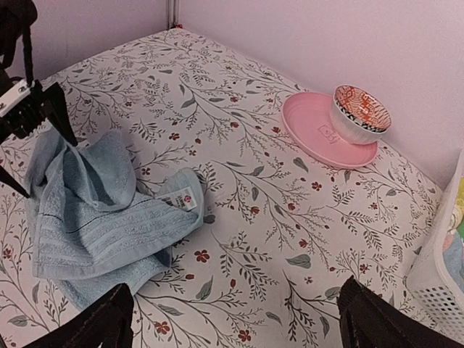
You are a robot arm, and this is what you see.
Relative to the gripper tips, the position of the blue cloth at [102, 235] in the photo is higher.
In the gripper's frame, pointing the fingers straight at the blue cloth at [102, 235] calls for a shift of 13.9 cm left and 7.1 cm down.
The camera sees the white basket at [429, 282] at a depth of 21.8 cm.
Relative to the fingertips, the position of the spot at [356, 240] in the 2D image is higher.
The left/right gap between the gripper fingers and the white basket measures 24.2 cm right.
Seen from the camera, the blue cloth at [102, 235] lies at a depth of 23.1 cm.
